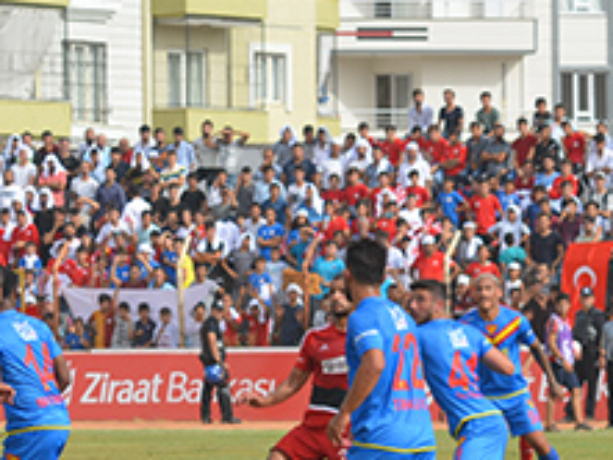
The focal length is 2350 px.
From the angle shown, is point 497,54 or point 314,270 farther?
point 497,54

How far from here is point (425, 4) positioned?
79837 millimetres

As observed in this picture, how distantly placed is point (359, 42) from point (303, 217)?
40063 mm

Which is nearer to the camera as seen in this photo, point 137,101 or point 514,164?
point 514,164

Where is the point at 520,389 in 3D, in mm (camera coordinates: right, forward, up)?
(1782, 19743, -1334)

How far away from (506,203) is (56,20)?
86.1ft

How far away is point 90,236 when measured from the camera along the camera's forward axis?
4127 centimetres

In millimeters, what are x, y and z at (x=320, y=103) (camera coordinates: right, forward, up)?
(445, 77114, 4121)

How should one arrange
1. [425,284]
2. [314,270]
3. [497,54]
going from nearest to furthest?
[425,284], [314,270], [497,54]

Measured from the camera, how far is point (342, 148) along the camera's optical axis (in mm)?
42197

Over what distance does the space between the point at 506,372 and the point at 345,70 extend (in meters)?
61.6

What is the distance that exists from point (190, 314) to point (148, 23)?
27.9 metres

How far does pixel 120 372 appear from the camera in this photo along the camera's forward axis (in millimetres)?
39199

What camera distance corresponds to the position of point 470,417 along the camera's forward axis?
17.1 m

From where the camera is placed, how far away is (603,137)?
39.7m

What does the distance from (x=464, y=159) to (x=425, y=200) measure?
1437mm

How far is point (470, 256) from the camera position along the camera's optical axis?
3709 centimetres

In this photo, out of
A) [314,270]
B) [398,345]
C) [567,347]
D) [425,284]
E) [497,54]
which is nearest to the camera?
[398,345]

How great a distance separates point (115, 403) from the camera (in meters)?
39.1

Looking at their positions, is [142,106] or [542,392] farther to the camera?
[142,106]

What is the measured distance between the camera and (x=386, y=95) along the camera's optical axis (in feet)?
263

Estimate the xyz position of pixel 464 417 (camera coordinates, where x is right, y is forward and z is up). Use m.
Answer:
(1.14, 17.04, -1.35)

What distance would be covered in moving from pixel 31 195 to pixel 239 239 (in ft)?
15.7
